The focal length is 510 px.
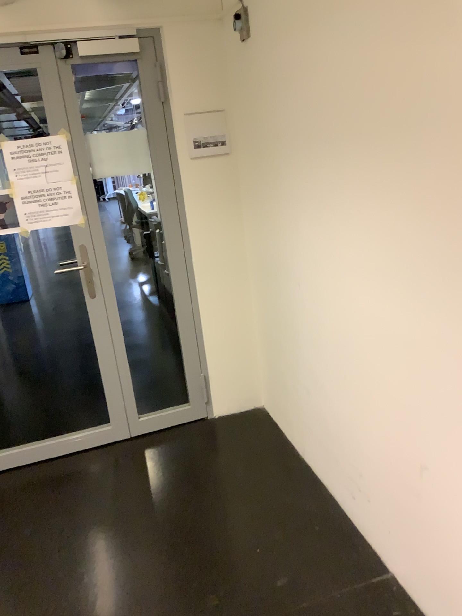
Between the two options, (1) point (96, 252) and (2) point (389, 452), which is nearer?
(2) point (389, 452)

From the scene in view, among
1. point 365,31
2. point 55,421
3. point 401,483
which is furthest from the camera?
point 55,421

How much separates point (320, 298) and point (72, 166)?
1383 mm

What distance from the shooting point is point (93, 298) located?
2684 millimetres

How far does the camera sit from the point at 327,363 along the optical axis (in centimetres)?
206

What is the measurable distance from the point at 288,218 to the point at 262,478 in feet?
4.06

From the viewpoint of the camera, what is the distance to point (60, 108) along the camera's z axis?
2400mm

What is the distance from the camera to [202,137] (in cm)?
261

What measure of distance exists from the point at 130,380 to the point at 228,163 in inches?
68.2

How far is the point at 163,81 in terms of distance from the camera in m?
2.50

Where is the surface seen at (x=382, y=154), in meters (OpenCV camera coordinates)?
(0.42, -0.41, 1.42)

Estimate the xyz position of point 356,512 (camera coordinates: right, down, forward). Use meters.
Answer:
(0.51, 0.85, 2.05)

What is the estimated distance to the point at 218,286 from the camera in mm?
2852

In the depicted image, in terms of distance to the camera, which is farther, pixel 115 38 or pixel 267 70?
pixel 115 38

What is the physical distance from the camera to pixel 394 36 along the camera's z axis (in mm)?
1277

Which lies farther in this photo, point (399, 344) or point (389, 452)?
point (389, 452)

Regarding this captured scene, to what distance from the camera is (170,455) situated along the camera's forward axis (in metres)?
2.73

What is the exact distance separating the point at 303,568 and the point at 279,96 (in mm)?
1818

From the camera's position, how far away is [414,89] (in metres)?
1.24

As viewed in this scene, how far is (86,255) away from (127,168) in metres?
0.49

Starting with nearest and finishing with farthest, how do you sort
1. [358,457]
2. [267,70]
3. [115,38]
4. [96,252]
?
[358,457] < [267,70] < [115,38] < [96,252]

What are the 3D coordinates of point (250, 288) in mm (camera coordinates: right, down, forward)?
(115, -71, 2898)

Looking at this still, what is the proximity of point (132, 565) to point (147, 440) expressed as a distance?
0.91 metres
